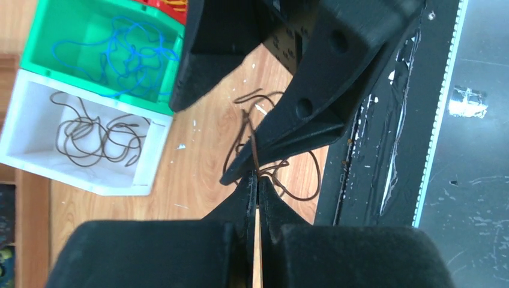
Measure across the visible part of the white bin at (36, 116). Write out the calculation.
Real size ≈ 12.0 cm
Edge pixels: (67, 183), (96, 94)
Size in the image = √((96 - 67)² + (183 - 94)²) = 94 px
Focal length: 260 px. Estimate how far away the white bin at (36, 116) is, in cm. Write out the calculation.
Depth = focal length · real size / size in the image = 260 · 12.0 / 94 = 33.2 cm
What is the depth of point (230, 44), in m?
0.163
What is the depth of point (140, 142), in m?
0.398
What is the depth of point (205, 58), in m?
0.158
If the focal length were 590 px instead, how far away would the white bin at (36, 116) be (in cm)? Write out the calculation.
Depth = focal length · real size / size in the image = 590 · 12.0 / 94 = 75.3 cm
